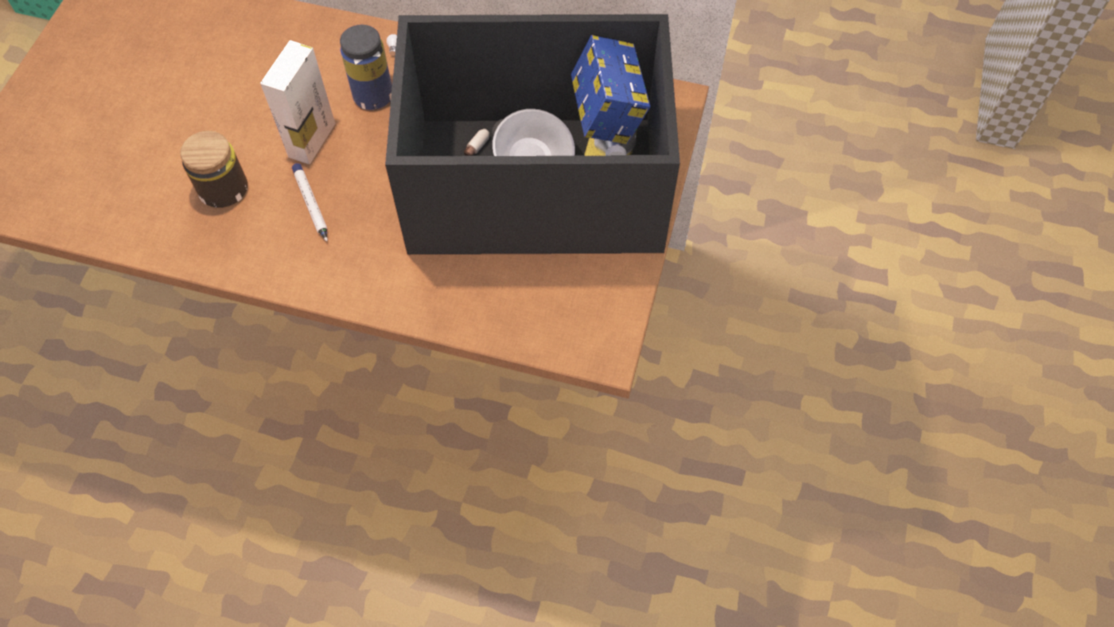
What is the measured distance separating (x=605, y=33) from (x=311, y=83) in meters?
0.44

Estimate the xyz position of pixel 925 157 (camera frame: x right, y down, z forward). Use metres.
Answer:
(0.880, -0.373, 2.439)

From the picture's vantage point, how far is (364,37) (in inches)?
60.55

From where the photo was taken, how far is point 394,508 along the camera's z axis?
2028 millimetres

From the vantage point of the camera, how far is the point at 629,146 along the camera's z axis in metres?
1.49

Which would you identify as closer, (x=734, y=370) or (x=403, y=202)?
(x=403, y=202)

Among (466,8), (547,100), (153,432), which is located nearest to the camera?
(547,100)

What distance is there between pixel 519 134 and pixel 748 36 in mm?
1258

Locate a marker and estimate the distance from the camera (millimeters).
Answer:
(309, 200), 1538 millimeters

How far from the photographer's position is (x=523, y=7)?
1.78m

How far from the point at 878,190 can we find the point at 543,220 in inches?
48.89

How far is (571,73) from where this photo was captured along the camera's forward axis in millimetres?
1497

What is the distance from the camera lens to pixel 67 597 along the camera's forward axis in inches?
76.55

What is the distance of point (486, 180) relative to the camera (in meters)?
1.35

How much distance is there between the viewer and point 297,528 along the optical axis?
200.8 cm

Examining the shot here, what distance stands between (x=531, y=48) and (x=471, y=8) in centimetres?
39.3

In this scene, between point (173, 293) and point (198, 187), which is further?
point (173, 293)

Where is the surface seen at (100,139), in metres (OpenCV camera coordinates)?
(-0.719, -0.274, 1.611)
